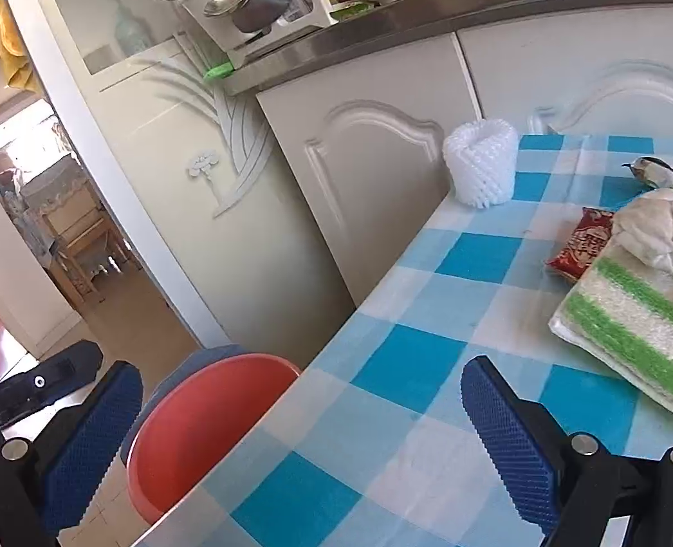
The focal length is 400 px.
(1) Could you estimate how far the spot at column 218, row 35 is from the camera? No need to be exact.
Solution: Maybe 0.54 meters.
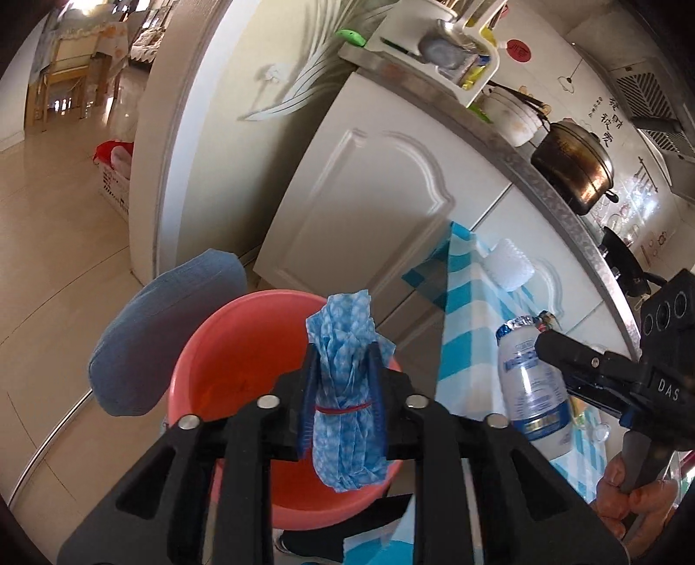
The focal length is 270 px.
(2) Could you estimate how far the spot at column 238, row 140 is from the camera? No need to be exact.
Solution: Maybe 0.45 meters.
